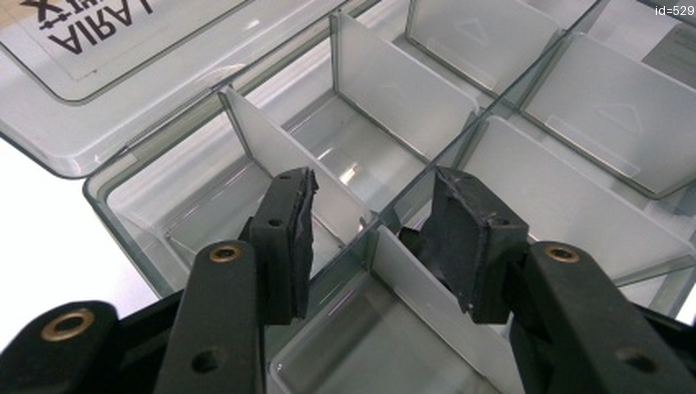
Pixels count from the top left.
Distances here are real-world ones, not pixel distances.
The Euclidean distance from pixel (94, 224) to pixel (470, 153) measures 0.142m.
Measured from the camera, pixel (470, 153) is 0.120m away.
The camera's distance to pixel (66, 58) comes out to 0.169m.
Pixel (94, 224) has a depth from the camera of 0.136m.
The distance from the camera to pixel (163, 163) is 0.143m.
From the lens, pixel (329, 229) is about 0.131m away.
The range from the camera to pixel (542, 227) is 0.121m.
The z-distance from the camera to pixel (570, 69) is 0.128m.
